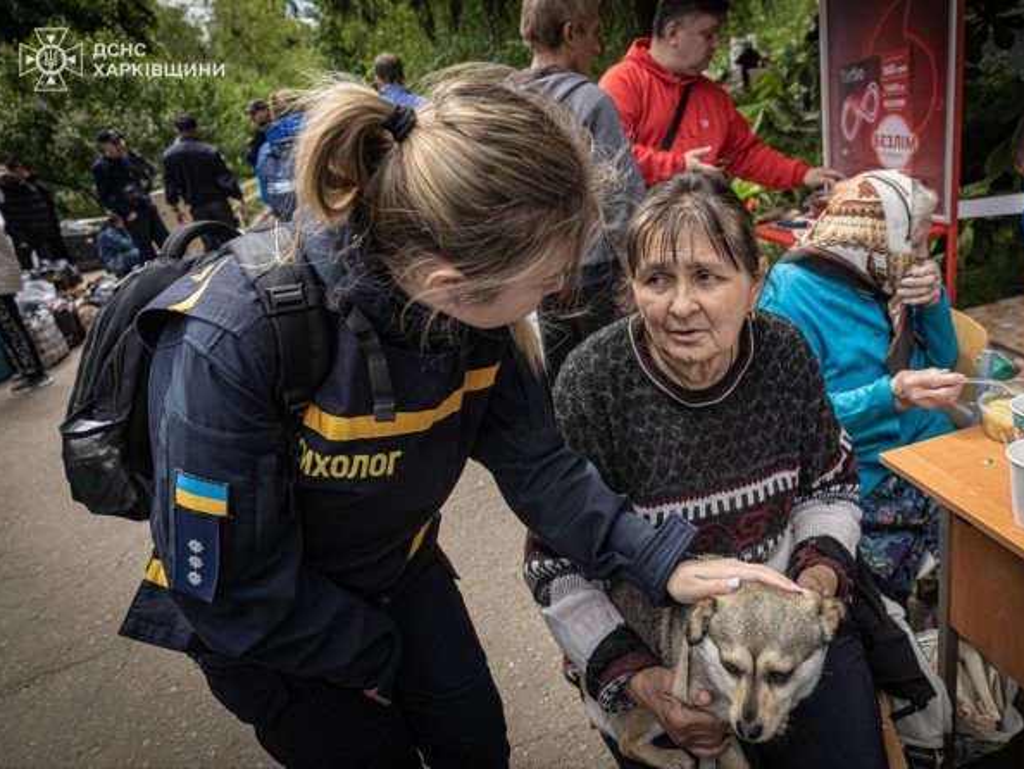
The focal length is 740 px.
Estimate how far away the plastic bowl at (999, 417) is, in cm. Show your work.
Endpoints: (997, 390), (999, 442)
True size ≈ 14.2 cm
Size in the image = √((999 - 997)² + (442 - 390)²) = 52 px
Depth = focal length × true size / size in the image = 740 × 14.2 / 52 = 202.1 cm
